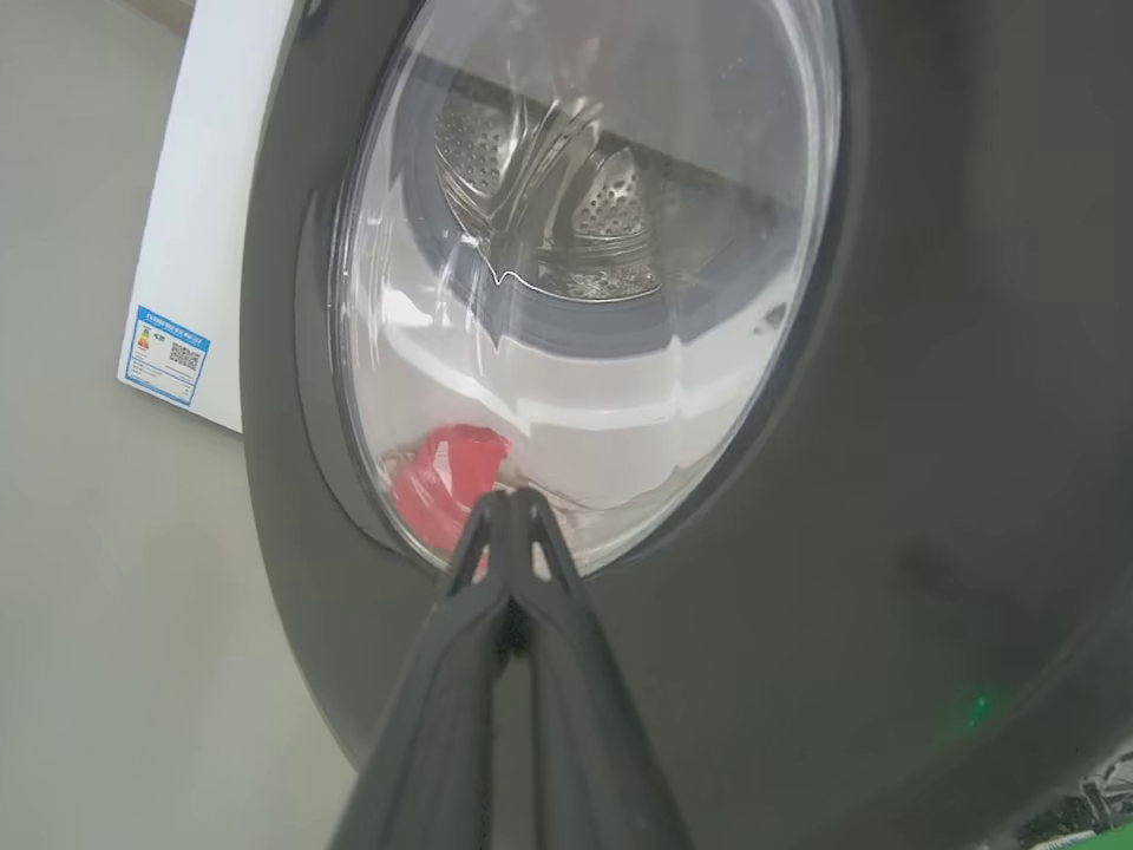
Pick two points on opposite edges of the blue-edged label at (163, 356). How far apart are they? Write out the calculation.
Actual size ≈ 7.0 cm
Endpoints: (132, 343), (199, 373)
Size in pixels = √((199 - 132)² + (373 - 343)²) = 73 px
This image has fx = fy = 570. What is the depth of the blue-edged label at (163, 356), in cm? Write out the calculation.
Distance = focal length × actual size / size in pixels = 570 × 7.0 / 73 = 54.7 cm
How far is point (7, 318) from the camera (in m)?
0.589
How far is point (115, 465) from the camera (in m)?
0.570
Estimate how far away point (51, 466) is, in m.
0.536
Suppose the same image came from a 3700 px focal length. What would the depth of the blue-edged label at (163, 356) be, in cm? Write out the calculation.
Distance = focal length × actual size / size in pixels = 3700 × 7.0 / 73 = 354.8 cm
